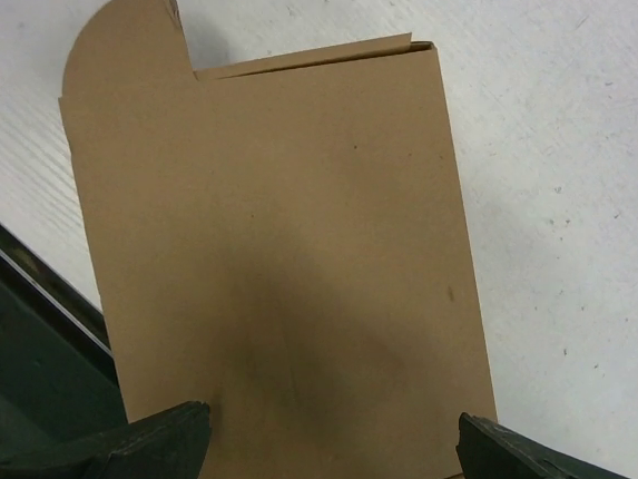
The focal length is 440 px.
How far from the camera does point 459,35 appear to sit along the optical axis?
0.704ft

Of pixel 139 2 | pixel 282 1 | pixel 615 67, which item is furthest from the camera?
pixel 615 67

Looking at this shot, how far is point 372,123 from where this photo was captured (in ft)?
0.51

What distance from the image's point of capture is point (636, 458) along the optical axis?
24.4 cm

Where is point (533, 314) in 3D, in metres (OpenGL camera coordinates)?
(0.115, -0.040, -0.231)

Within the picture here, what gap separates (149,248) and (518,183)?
0.592ft

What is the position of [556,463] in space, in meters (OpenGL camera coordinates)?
(0.047, -0.045, -0.086)

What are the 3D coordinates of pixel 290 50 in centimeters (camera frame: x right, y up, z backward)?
(-1.4, 9.0, -20.6)

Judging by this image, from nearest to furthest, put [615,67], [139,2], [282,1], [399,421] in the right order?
[139,2] → [399,421] → [282,1] → [615,67]

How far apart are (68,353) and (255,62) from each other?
15.8 cm

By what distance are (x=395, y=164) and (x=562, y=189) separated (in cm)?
12.2

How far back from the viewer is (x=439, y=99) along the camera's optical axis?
15.9cm

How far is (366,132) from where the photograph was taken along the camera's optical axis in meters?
0.16

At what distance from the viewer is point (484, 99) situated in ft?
0.72

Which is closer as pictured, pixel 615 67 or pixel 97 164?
pixel 97 164

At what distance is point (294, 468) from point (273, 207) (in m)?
0.10

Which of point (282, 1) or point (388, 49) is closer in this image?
point (388, 49)

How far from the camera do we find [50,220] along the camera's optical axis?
20.1 cm

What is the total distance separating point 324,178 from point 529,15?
0.509 ft

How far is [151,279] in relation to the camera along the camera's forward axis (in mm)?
151

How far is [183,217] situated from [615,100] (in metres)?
0.23

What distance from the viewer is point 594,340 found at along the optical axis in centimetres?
23.6

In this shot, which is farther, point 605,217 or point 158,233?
point 605,217
